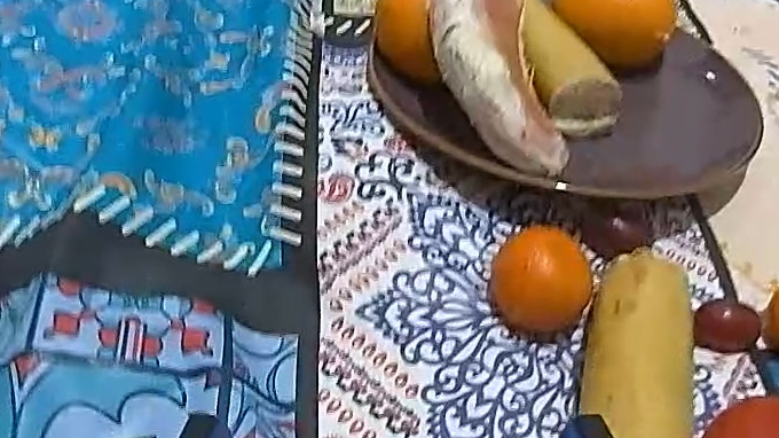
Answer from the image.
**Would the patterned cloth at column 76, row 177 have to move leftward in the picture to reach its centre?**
No.

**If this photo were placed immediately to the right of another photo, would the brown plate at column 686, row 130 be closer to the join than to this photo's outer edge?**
No.

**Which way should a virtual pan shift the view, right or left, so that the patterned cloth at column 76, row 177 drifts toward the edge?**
Right.

